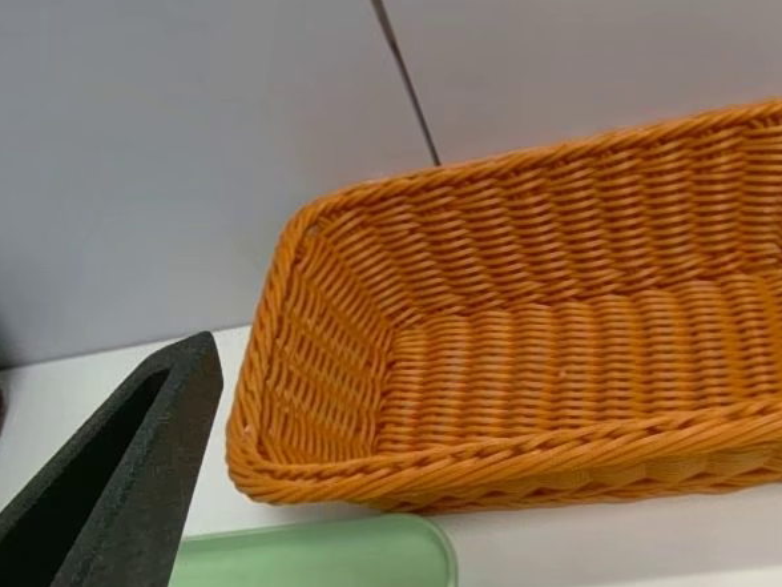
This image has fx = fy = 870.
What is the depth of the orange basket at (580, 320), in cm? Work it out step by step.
Actual size ≈ 18.2 cm
Edges: (553, 147), (613, 500)
Size in pixels = sqrt((613 - 553)^2 + (500 - 147)^2) = 358 px
Distance = focal length * actual size / size in pixels = 870 * 18.2 / 358 = 44.2 cm
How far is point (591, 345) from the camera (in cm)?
46.1
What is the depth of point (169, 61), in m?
0.42
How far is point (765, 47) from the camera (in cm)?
40.9
